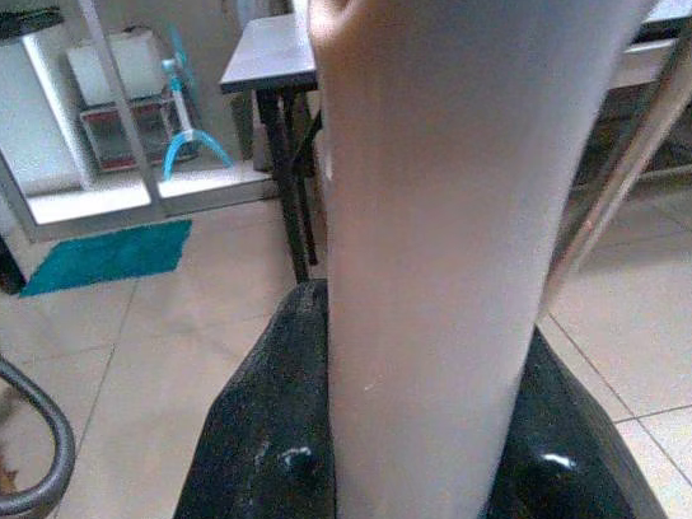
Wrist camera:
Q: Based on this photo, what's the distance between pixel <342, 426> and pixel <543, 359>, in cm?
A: 2.6 cm
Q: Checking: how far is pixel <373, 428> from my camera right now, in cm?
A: 6.1 cm
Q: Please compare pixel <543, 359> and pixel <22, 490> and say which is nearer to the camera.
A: pixel <543, 359>
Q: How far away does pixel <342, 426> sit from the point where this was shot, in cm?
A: 6.4 cm
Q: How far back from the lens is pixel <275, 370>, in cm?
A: 6.3 cm
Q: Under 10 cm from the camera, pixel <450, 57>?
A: yes
